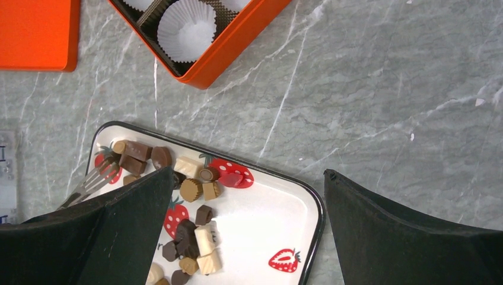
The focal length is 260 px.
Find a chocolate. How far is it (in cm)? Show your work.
Location: (130, 163)
Edge pixels: (119, 160), (144, 170)
Span in pixels = sqrt((144 - 119)^2 + (170 - 160)^2) = 27 px
Real span ≈ 4.1 cm
Distance from the camera = focal length * real span / span in pixels = 260 * 4.1 / 27 = 39.5 cm
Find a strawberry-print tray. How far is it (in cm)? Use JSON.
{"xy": [267, 222], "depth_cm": 33.4}
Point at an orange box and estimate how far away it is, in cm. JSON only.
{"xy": [254, 18], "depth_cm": 29.8}
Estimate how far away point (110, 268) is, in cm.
8.8
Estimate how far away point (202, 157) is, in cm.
35.1
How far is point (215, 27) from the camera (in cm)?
31.7
